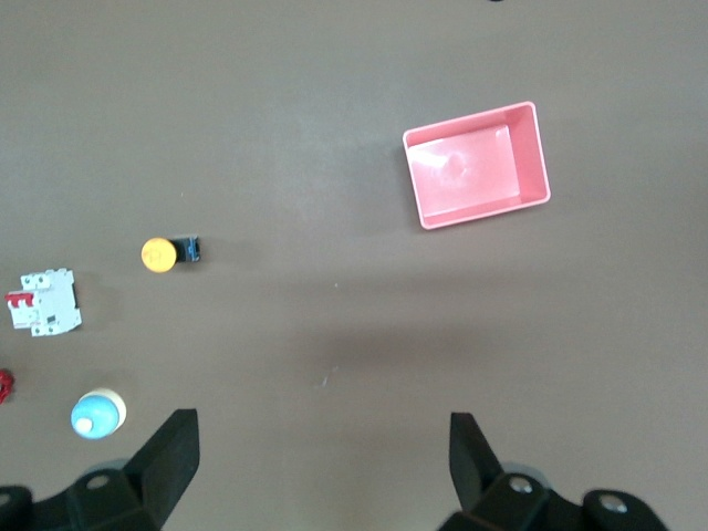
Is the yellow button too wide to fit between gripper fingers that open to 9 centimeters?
no
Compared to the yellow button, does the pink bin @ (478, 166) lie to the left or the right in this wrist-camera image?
right
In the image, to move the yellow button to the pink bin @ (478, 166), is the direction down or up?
up
